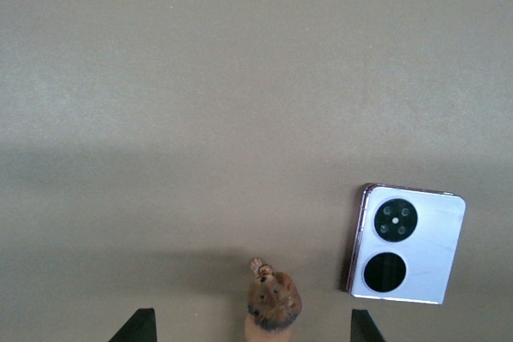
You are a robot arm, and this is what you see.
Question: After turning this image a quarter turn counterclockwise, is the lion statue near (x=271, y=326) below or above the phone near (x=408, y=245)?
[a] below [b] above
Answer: [a]

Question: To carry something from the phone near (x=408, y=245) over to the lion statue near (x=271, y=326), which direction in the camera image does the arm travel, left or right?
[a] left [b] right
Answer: [a]

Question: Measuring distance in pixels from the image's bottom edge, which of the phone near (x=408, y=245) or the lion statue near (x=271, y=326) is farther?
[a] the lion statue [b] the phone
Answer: [b]

